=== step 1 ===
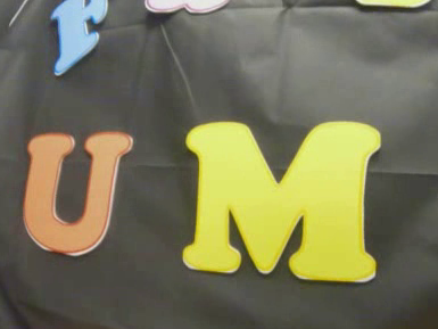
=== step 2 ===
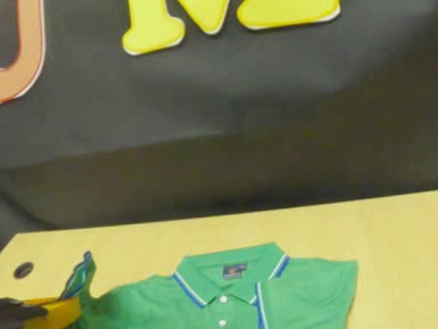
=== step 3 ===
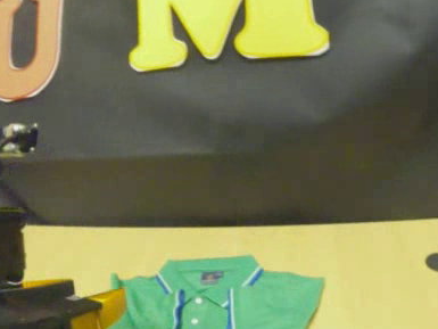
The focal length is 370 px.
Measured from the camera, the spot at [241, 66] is 57.5 cm away.
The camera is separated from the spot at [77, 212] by 79.4 cm.
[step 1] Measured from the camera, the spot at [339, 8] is 72.1 cm away.
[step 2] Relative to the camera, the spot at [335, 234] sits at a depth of 55.0 cm.
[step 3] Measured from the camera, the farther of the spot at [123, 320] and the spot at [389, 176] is the spot at [389, 176].
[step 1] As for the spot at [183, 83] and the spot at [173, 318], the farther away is the spot at [183, 83].
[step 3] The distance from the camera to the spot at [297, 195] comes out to 65.3 cm.
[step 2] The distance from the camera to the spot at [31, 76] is 62.1 cm.
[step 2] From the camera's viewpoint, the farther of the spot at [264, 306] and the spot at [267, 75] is the spot at [267, 75].
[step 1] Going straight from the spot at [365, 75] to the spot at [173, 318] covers 65.0 cm.
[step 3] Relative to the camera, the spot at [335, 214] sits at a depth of 65.9 cm.
